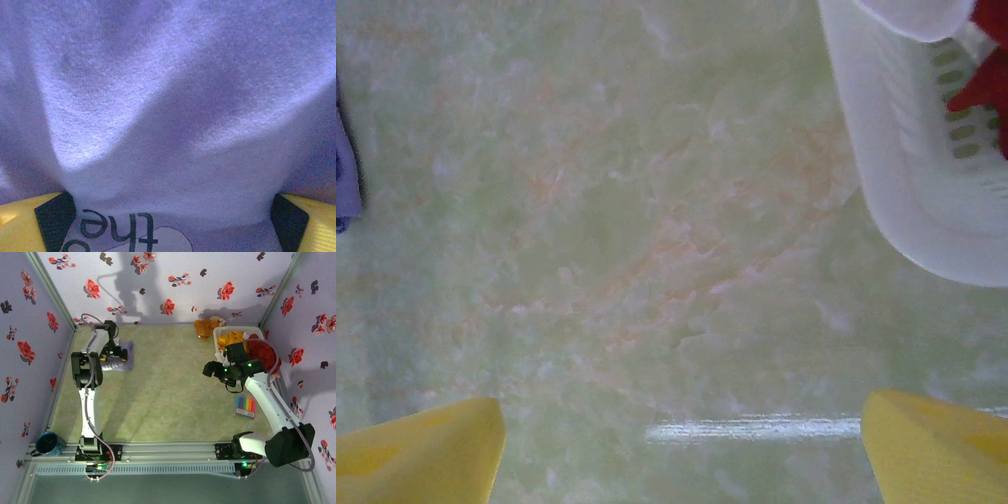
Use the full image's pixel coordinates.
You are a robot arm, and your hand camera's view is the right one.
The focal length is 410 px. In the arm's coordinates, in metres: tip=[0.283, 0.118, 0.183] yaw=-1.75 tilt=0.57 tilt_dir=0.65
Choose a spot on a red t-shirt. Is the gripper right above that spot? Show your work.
Red t-shirt: at (988, 89)
Where the gripper would land: (802, 294)
Gap right in the picture ~ 0.084 m
Gap up in the picture ~ 0.098 m
Picture right, in the arm's axes = (cos(yaw), sin(yaw)) = (cos(-1.75), sin(-1.75)) = (-0.178, -0.984)
Picture up, in the arm's axes = (-sin(yaw), cos(yaw)) = (0.984, -0.178)
Move = gap right * picture right + gap up * picture up = 0.084 * (-0.178, -0.984) + 0.098 * (0.984, -0.178) = (0.081, -0.100) m
Goal = tip + move = (0.283, 0.118) + (0.081, -0.100) = (0.364, 0.018) m
Length of the move = sqrt(0.081**2 + (-0.100)**2) = 0.129 m
Lined up (within 0.02 m)? 0.129 >= 0.02, so no
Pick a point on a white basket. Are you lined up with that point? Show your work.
White basket: at (924, 199)
Where the gripper would land: (802, 294)
Gap right in the picture ~ 0.055 m
Gap up in the picture ~ 0.050 m
Picture right, in the arm's axes = (cos(yaw), sin(yaw)) = (cos(-1.75), sin(-1.75)) = (-0.178, -0.984)
Picture up, in the arm's axes = (-sin(yaw), cos(yaw)) = (0.984, -0.178)
Move = gap right * picture right + gap up * picture up = 0.055 * (-0.178, -0.984) + 0.050 * (0.984, -0.178) = (0.039, -0.063) m
Goal = tip + move = (0.283, 0.118) + (0.039, -0.063) = (0.322, 0.055) m
Length of the move = sqrt(0.039**2 + (-0.063)**2) = 0.074 m
Lined up (within 0.02 m)? 0.074 >= 0.02, so no
